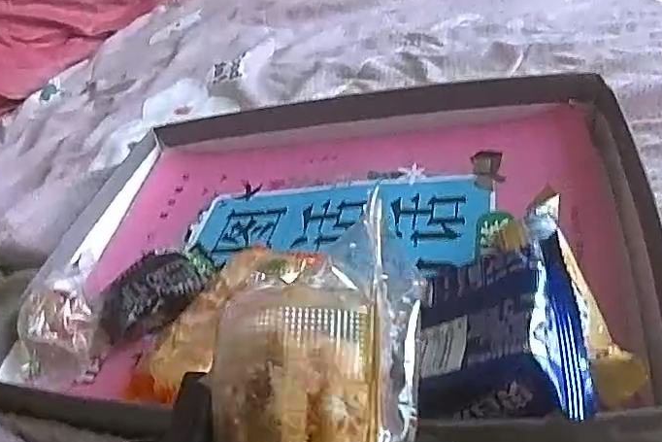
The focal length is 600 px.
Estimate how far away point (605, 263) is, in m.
0.232
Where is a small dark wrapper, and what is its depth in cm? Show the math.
Pixel: (157, 294)
Edges: (106, 335), (192, 256)
Apparent span = sqrt((192 - 106)**2 + (335 - 256)**2) = 117 px
Real span ~ 5.7 cm
Depth = focal length * real span / apparent span = 600 * 5.7 / 117 = 29.2 cm
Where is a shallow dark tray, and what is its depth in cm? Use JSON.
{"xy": [638, 435], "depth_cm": 15.2}
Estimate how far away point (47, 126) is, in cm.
56.4
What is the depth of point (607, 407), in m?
0.164
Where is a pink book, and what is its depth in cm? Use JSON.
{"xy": [288, 168], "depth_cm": 36.8}
